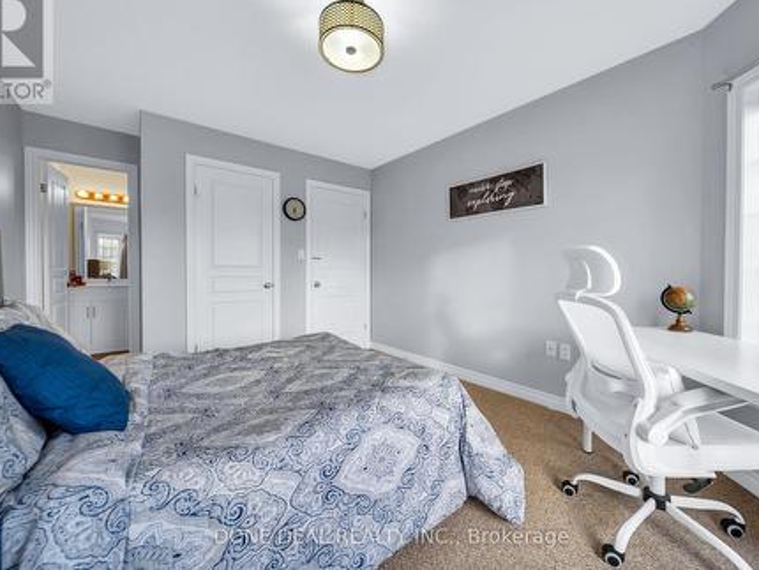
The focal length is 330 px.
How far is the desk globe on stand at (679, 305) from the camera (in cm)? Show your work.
Edge pixels: (677, 284), (677, 331)
Physical size ≈ 25.0 cm
Size in pixels = 331 - 284 = 47 px
Depth = focal length × physical size / size in pixels = 330 × 25.0 / 47 = 175.5 cm
